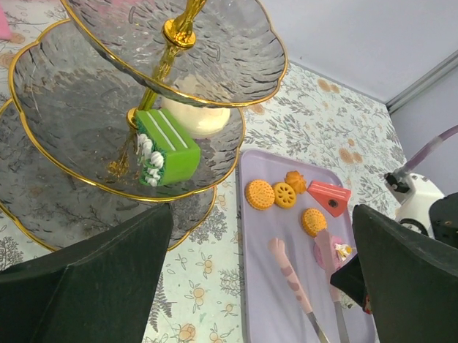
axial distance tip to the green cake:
9 centimeters.
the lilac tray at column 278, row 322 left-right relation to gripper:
Right.
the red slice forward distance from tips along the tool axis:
23 centimeters.
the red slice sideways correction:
11 centimeters to the right.
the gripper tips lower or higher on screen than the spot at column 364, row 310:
Higher.
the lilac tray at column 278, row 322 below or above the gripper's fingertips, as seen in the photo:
Below.
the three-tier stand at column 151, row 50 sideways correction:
8 centimeters to the left.
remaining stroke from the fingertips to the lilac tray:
3 centimeters.
